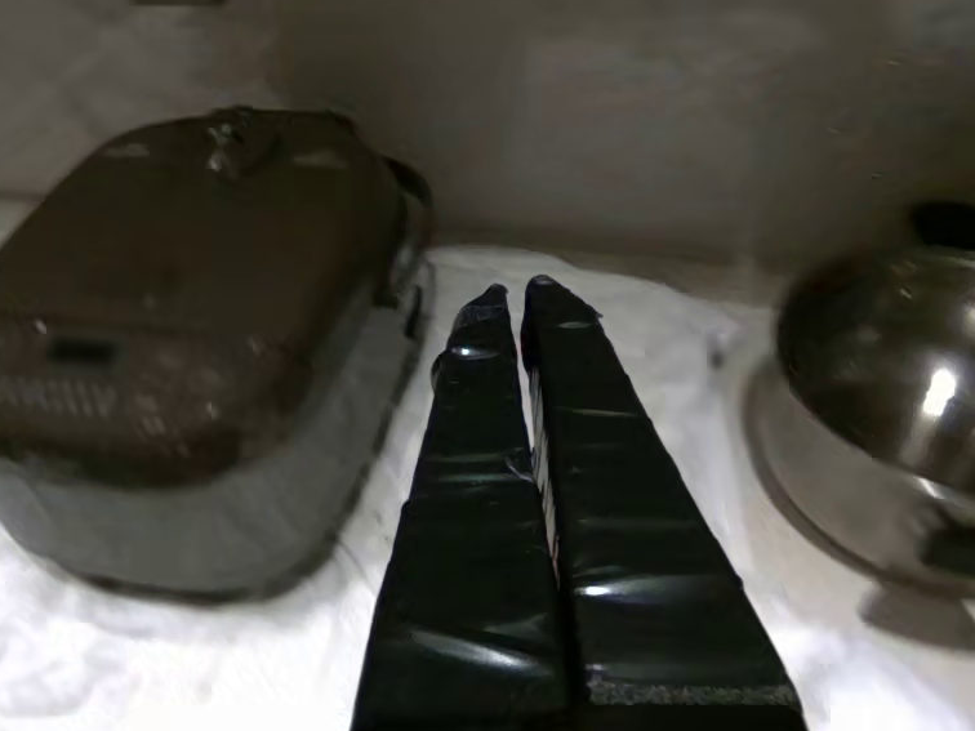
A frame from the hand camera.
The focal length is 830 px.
Which way should the wrist camera pan, right or left, to push the cooker out of the image soonest?
Answer:
Right.
Where should a robot be, right or left of the cooker, to pull it away from the side edge of the picture it's nearest?
Answer:
Right.
